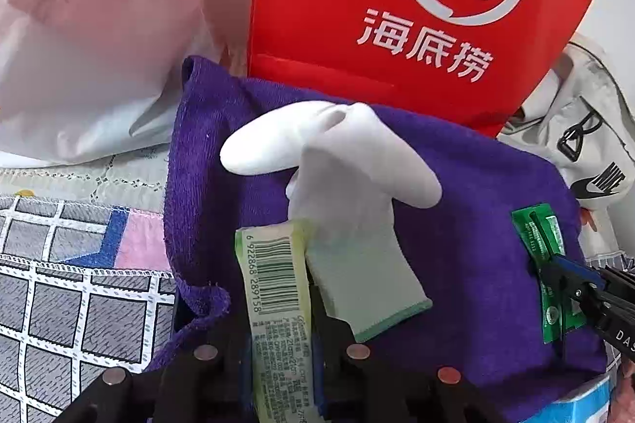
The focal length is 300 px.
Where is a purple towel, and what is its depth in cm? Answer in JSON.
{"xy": [461, 247], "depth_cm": 18.8}
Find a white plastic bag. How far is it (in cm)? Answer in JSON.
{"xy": [80, 60], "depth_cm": 9.6}
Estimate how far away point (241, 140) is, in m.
0.12
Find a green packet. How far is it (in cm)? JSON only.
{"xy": [269, 253], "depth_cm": 10.7}
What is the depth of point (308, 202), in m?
0.12
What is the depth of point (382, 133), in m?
0.10
